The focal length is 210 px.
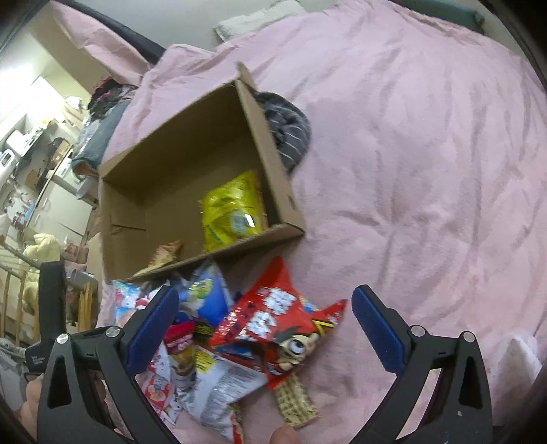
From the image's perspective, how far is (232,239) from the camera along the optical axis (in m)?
0.232

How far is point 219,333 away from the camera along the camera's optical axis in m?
0.165

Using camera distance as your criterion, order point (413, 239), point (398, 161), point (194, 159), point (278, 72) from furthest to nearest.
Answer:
point (278, 72), point (194, 159), point (398, 161), point (413, 239)

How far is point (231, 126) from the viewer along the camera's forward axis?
0.260 m

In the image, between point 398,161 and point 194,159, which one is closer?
point 398,161

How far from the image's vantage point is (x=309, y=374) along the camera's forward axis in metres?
0.163

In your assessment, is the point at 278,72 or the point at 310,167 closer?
the point at 310,167

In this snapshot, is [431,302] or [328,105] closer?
[431,302]

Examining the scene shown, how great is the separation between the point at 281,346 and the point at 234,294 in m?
0.113

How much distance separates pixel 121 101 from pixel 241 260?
93.8 centimetres

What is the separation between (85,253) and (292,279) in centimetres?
245.3

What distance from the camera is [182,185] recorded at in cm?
32.4

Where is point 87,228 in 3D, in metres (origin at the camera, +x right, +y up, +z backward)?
(-2.205, -0.008, -1.916)

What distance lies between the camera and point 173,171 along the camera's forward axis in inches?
12.60

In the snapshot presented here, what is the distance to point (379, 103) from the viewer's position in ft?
0.855

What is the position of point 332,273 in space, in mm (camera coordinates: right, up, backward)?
(69, -46, -207)

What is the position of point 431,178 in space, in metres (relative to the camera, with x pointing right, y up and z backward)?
(0.193, 0.058, -0.185)

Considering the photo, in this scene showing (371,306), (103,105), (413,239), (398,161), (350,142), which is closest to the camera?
(371,306)

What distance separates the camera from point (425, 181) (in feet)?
0.617

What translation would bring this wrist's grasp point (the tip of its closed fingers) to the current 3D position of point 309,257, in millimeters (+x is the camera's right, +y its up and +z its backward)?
(47, 5, -96)

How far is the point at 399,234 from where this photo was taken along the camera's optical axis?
0.189 m

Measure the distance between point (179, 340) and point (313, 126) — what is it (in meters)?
0.343

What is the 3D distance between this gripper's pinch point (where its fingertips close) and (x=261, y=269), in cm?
11.5

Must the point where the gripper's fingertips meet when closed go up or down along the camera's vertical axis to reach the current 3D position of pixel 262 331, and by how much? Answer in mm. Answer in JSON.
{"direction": "down", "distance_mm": 44}

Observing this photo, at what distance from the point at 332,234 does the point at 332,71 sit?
374 mm

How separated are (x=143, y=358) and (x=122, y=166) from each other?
0.294 m

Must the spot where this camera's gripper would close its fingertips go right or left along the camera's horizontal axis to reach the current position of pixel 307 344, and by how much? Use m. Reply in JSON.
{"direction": "right", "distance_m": 0.031}
